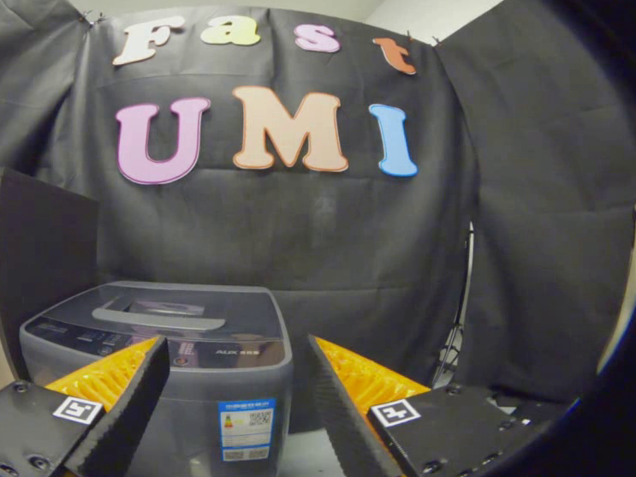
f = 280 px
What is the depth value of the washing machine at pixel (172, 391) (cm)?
22.3

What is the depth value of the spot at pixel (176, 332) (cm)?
30.9

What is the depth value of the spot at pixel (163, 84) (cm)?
65.6

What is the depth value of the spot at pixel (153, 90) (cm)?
64.9

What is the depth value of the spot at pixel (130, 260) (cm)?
66.4

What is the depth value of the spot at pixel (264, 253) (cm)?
74.1

